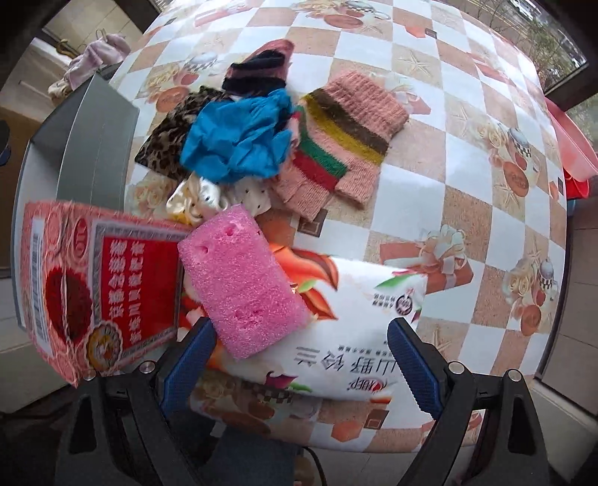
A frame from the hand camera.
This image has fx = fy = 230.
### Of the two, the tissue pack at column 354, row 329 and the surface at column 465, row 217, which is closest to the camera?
The tissue pack at column 354, row 329.

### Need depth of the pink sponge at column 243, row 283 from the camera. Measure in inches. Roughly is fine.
4 inches, roughly.

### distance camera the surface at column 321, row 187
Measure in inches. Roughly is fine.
Its depth is about 7 inches.

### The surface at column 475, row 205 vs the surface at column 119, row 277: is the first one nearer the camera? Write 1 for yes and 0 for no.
0

